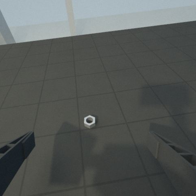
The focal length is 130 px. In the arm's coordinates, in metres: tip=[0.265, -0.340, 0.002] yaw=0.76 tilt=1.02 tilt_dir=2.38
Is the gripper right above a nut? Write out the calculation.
Nut: at (88, 119)
Where the gripper would land, going straight down: (92, 150)
Offset right in the picture ≈ -0.004 m
Offset up in the picture ≈ 0.037 m
Picture right, in the arm's axes = (cos(yaw), sin(yaw)) = (cos(0.76), sin(0.76)) = (0.725, 0.689)
Picture up, in the arm's axes = (-sin(yaw), cos(yaw)) = (-0.689, 0.725)
Move = offset right · picture right + offset up · picture up = -0.004 · (0.725, 0.689) + 0.037 · (-0.689, 0.725) = (-0.028, 0.024) m
Target = tip + move = (0.265, -0.340) + (-0.028, 0.024) = (0.237, -0.316) m
Length of the move = √((-0.028)² + 0.024²) = 0.037 m
Lined up (within 0.02 m)? 0.037 ≥ 0.02, so no
